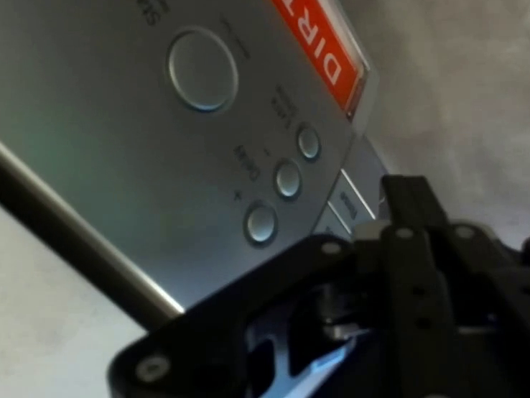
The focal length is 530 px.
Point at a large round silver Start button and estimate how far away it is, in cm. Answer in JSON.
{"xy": [202, 70], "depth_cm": 13.5}
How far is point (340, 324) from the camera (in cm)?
12.4
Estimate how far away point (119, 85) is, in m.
0.12
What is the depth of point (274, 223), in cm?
14.8
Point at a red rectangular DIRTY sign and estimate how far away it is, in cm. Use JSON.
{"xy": [301, 13], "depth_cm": 19.2}
